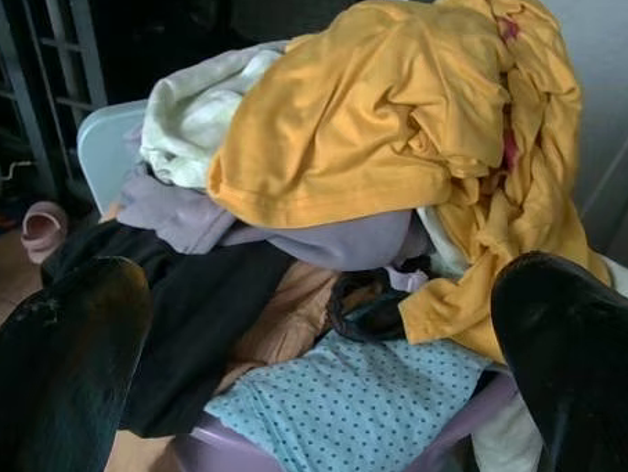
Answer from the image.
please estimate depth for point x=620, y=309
Roughly 0.078 meters.
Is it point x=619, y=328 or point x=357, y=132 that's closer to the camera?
Point x=619, y=328.
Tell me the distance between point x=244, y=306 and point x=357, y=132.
Roughly 0.125 meters.
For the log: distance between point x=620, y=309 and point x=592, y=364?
Roughly 0.010 meters.
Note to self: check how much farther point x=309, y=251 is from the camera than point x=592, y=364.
Roughly 0.281 meters.
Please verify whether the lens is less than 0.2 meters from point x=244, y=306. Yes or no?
No.
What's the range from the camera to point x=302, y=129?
Roughly 0.353 meters.
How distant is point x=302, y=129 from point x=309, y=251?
Roughly 0.076 meters.
